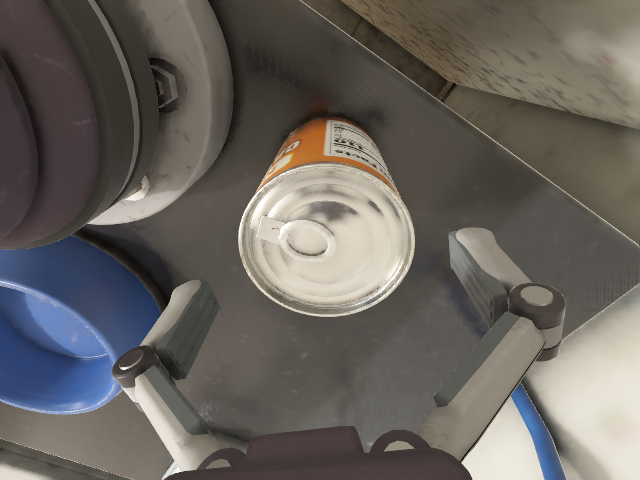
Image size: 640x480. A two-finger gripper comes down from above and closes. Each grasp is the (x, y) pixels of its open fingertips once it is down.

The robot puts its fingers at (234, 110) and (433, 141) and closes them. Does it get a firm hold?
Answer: No

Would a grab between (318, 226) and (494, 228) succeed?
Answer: No

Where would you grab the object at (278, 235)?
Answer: [[239, 213], [416, 220]]

